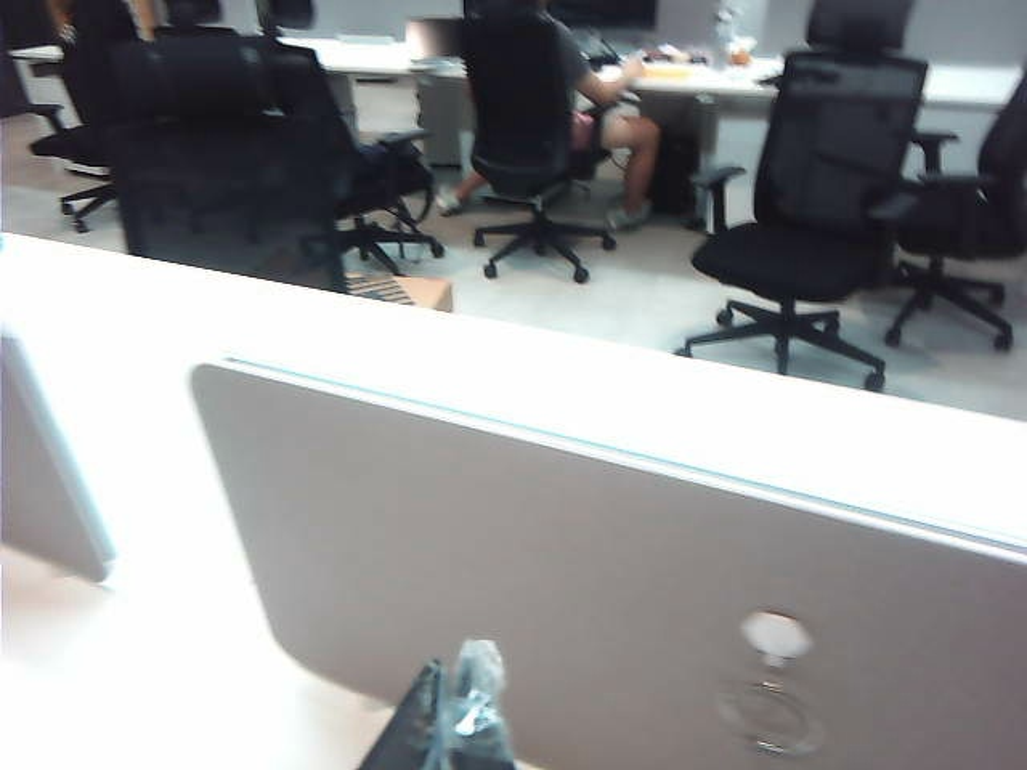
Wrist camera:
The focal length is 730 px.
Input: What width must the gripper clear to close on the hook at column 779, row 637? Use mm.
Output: roughly 36 mm
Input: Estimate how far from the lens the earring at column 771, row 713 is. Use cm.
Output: Looks like 44.8 cm.
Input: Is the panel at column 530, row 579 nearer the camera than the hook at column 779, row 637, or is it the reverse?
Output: the hook
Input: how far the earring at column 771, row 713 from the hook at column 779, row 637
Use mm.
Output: roughly 72 mm
